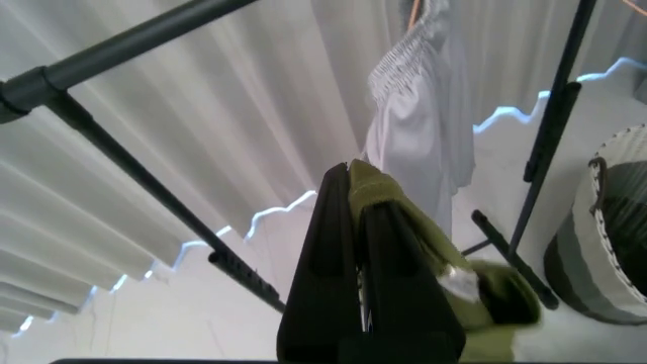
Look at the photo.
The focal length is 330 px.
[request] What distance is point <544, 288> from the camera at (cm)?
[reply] 106.0
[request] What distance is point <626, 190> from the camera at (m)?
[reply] 1.010
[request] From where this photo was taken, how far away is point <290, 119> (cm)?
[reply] 124.1
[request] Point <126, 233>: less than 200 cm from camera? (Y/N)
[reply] Y.
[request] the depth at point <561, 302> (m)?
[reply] 1.046
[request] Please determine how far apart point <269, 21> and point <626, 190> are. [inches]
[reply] 47.5
